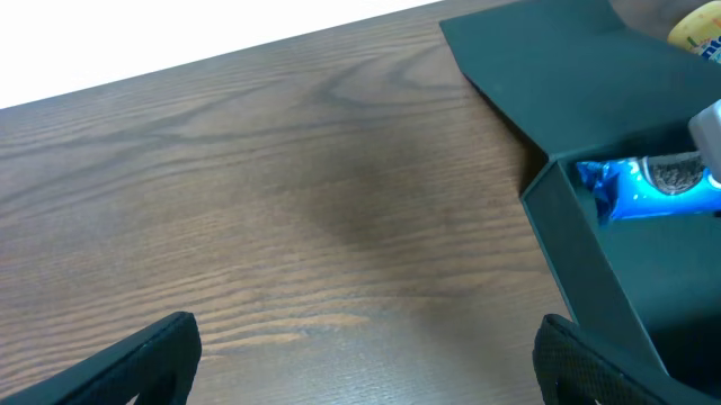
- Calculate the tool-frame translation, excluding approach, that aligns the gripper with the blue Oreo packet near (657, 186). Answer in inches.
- Right 8.0 in, down 1.1 in
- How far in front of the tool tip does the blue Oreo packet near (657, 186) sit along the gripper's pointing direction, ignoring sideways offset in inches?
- Roughly 6.2 in
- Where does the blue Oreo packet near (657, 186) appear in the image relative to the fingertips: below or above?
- Above
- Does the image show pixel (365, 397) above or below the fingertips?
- Below
